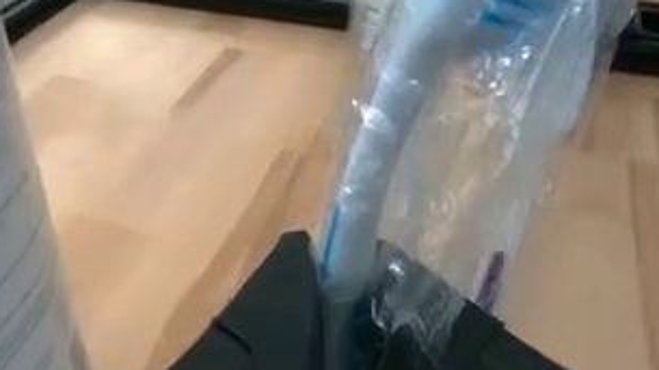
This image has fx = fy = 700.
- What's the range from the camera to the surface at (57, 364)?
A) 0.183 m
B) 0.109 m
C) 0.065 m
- A)
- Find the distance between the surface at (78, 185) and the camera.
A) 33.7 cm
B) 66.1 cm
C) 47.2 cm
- A)
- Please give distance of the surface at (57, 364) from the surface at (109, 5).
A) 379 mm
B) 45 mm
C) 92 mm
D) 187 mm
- A)
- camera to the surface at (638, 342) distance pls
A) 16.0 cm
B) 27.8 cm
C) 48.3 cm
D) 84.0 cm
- B)
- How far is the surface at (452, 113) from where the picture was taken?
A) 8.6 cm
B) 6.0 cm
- A)
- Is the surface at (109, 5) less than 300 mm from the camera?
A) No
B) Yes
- A)
